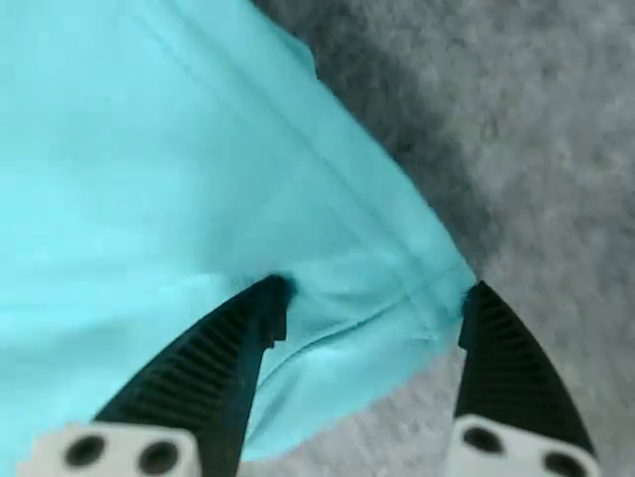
Judge whether the spot at pixel column 435, row 285 lies more than 7 inches away from the camera.
no
What distance is the spot at pixel column 383, row 137 from the camera at? No need to be exact. Write numbers in words.
five inches
how far away is the spot at pixel column 424, row 171 from the camera in this shot
No need to be exact. Write numbers in words.
five inches
I need the actual distance from the spot at pixel column 383, row 137 to the spot at pixel column 463, row 188, not the on-screen one. No need to be exact. Write numbers in words.
one inch
Length of the straight line joining the spot at pixel column 571, row 148 and the spot at pixel column 61, row 184? No need to be exact. Write numbers in words.
five inches
